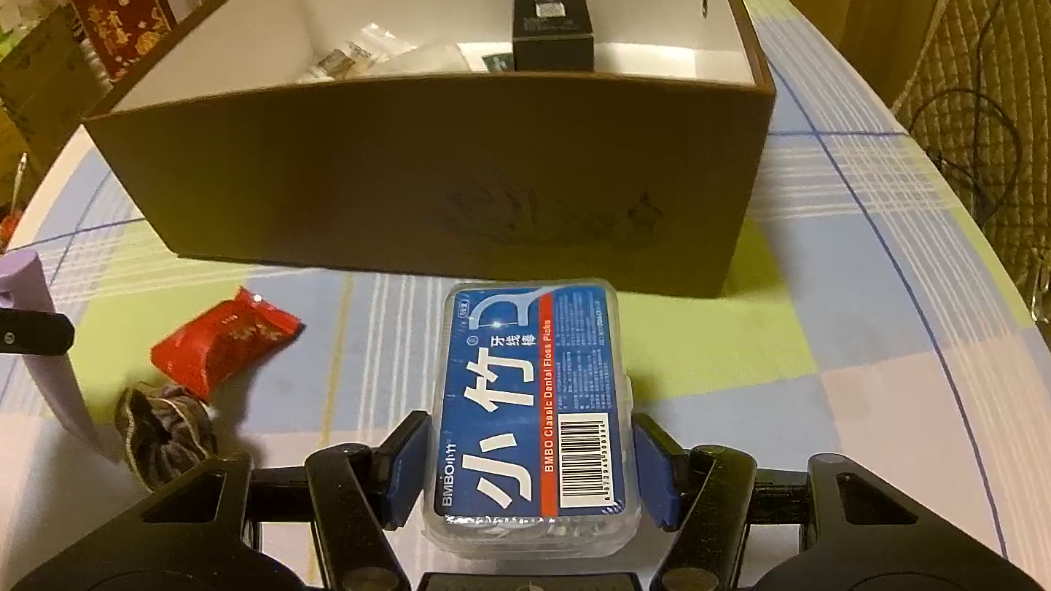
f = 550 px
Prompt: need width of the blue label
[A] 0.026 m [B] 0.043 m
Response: [B] 0.043 m

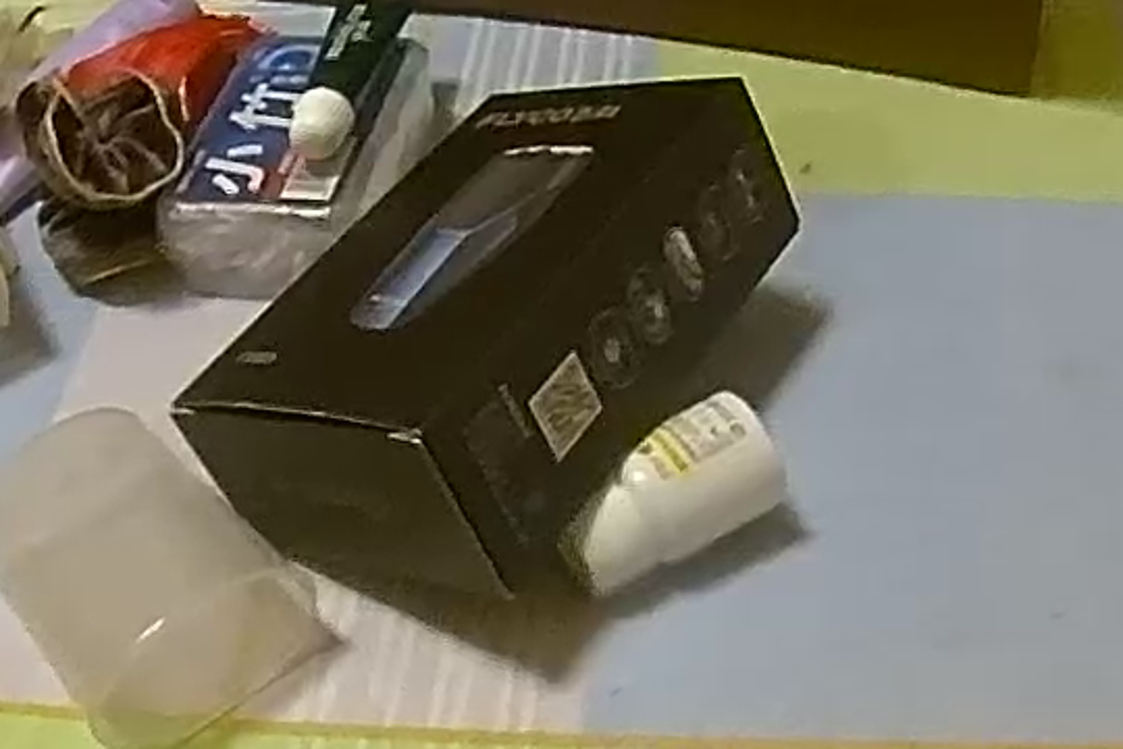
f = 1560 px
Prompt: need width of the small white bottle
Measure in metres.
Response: 0.027 m

